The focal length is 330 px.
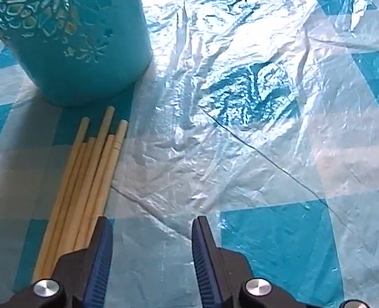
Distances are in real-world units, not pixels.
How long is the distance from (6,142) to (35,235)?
0.305 feet

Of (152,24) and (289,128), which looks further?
(152,24)

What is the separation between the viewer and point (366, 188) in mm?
155

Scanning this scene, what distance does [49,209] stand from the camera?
180 millimetres

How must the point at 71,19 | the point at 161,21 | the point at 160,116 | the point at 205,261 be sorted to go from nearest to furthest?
the point at 205,261
the point at 71,19
the point at 160,116
the point at 161,21

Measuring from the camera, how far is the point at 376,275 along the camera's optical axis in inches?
4.97

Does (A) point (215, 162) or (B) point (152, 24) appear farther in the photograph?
(B) point (152, 24)

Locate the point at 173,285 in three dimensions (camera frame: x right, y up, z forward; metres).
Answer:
(-0.006, -0.062, 0.143)

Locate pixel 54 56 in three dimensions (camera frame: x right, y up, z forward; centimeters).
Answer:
(-8.6, 6.3, 18.9)

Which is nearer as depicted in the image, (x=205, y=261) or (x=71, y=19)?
(x=205, y=261)

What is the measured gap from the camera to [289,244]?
0.147 metres

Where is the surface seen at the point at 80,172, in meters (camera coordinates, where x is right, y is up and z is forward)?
(-0.067, -0.012, 0.191)

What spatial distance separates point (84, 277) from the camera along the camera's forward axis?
0.277ft

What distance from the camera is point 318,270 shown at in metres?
0.136

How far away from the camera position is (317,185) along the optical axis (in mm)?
163

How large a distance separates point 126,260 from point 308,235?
91 mm

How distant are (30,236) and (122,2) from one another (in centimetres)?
15.7

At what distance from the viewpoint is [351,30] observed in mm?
236

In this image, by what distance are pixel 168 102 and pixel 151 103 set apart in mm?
12

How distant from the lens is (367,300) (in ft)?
0.396

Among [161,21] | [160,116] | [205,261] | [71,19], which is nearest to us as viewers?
[205,261]

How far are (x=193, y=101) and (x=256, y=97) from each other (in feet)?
0.139

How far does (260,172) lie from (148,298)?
0.088 metres
